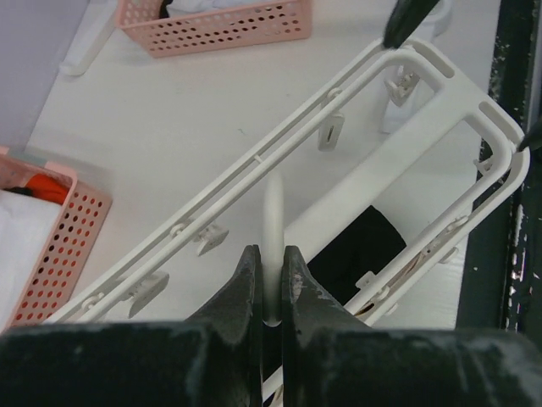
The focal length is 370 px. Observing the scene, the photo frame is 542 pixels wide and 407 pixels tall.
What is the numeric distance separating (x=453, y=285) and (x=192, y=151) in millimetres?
384

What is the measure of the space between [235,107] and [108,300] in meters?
0.39

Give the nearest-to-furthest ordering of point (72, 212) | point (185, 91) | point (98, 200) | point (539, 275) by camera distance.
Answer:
point (539, 275), point (72, 212), point (98, 200), point (185, 91)

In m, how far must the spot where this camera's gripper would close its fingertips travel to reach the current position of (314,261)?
0.29

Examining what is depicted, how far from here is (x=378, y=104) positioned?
1.569 feet

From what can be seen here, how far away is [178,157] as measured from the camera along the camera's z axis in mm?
543

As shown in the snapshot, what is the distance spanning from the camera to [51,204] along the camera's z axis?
1.670 ft

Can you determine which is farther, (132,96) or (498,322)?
(132,96)

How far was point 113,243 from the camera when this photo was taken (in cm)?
53.0

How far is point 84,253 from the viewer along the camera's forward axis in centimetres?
52.3

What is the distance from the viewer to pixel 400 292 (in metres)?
0.22

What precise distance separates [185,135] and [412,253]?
41.4cm

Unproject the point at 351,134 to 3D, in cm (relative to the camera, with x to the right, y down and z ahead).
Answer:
(10.6, -9.0, 47.7)

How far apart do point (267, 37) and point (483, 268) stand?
0.43 m

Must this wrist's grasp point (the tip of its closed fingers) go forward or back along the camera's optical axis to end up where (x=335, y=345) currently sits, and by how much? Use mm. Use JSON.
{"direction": "back", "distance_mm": 117}

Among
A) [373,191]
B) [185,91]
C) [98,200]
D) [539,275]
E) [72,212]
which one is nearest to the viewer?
[373,191]

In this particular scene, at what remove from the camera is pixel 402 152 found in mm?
223

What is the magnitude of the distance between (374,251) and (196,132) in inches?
12.18

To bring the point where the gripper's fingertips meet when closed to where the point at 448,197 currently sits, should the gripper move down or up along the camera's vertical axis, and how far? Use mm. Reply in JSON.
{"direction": "up", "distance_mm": 26}

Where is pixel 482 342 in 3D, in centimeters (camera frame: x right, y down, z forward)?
(1.9, 1.2, 3.2)

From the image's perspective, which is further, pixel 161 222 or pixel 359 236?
pixel 161 222

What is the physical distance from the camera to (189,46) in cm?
57.3

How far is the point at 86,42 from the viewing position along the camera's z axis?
645 millimetres

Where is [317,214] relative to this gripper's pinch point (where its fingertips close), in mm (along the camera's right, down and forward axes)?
(26, -13, 72)

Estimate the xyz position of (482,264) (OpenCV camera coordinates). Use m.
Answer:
(0.239, 0.069, 0.405)

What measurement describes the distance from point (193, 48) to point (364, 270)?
1.401ft
